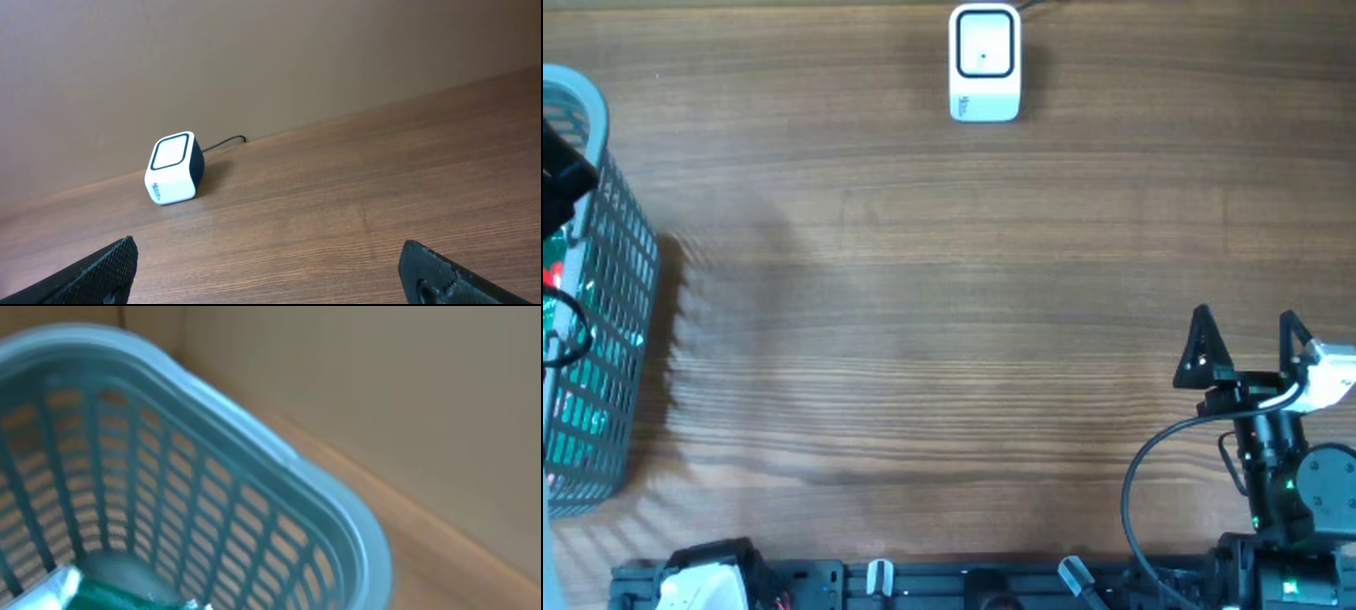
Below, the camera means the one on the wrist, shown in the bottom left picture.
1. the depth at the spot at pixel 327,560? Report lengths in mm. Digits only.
346
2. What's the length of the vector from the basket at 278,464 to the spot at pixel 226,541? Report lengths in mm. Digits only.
112
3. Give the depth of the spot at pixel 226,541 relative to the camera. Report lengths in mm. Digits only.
421
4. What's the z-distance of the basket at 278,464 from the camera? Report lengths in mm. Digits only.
340
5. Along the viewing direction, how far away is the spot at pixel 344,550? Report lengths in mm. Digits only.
316
